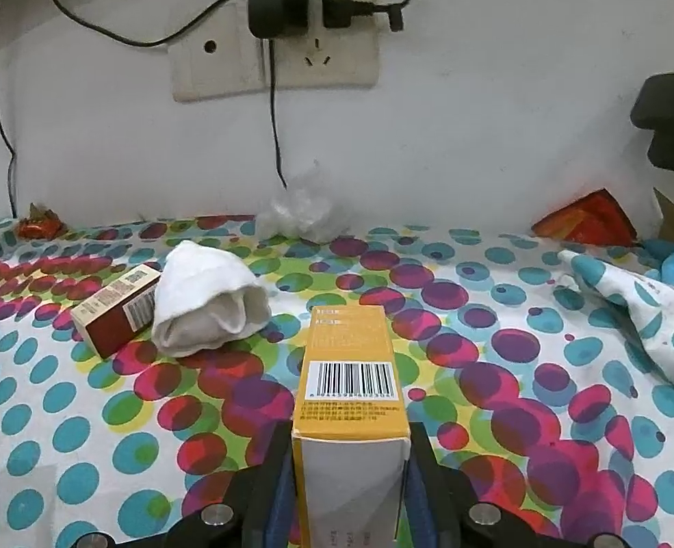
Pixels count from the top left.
How far is the point at x=466, y=173 from where the picture was taken?
~31.6 centimetres
Estimate how far from the lens the point at x=297, y=453 is.
~9.5 centimetres
Which sits closer to the camera, the point at x=22, y=232 or the point at x=273, y=171, in this frame?
the point at x=273, y=171
what depth is the point at x=87, y=458 at
~16.5 centimetres
Which has the larger depth value, the point at x=599, y=421 or the point at x=339, y=204?
the point at x=339, y=204
Could you tell me how far apart the point at x=297, y=453 and the point at x=87, y=458 really are?
~14.0 centimetres
Calculate the distance from the point at x=22, y=232 to the point at x=273, y=171.
~33.0 centimetres
